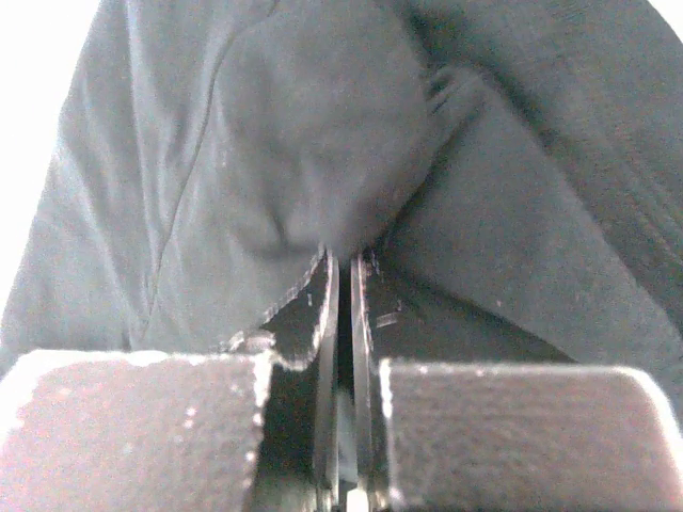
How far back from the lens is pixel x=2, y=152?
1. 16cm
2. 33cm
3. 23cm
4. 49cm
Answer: 3
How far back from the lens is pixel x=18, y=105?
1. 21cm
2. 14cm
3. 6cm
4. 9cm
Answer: 1
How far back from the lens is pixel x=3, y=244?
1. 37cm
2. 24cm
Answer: 2
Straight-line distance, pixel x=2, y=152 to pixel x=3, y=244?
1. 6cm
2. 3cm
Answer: 1
